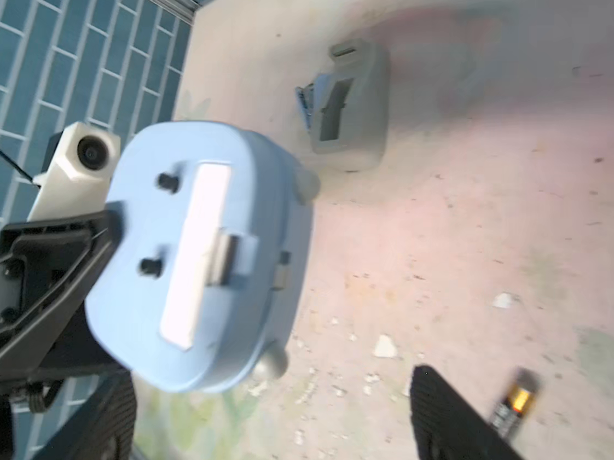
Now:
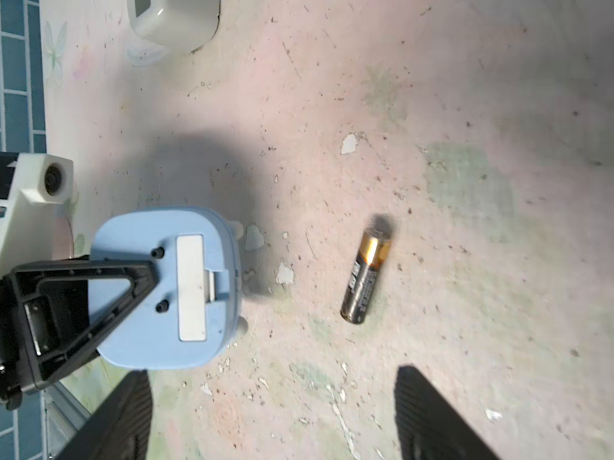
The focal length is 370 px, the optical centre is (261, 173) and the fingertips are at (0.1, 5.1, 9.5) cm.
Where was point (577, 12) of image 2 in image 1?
out of view
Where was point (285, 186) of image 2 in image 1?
[428, 314]
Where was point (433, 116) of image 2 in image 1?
[592, 306]
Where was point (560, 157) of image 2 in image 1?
out of view
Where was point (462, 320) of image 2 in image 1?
out of view
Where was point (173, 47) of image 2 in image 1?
[331, 162]
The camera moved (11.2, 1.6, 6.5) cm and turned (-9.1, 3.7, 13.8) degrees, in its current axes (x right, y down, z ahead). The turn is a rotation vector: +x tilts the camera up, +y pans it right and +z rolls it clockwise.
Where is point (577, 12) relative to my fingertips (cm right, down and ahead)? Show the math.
Same point in image 1: out of view, so can't triangulate
Depth ~ 14.3 cm
Right of the camera ~ 12.2 cm
Down from the camera ~ -5.8 cm
Offset = (right, down, depth) - fingertips = (12.2, -5.8, 14.3) - (0.1, 5.1, 9.5) = (12.1, -10.9, 4.8) cm
Between the fingers? no
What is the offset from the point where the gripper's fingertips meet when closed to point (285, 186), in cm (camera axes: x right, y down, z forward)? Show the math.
Same point in image 1: (428, 314)
Lens distortion: small
Without the rotation = (428, 314) rotated by (9.1, -3.7, -13.8) degrees = (415, 210)
Parallax in x = 415 - 285 = 130 px
Pixels from centre = 415 - 261 = 154 px
Depth = (focal length * move right - pixels from centre * move ahead) / parallax = (370 * 11.2 - 154 * 6.5) / 130 = (4144 - 1001) / 130 = 3143 / 130 = 24.2 cm
Right of the camera = (x - centre x) * depth / focal length = (285 - 261) * 24.2 / 370 = 1.6 cm
Down from the camera = (y - centre y) * depth / focal length = (186 - 173) * 24.2 / 370 = 0.9 cm
Offset = (right, down, depth) - fingertips = (1.6, 0.9, 24.2) - (0.1, 5.1, 9.5) = (1.5, -4.2, 14.7) cm
Between the fingers? no
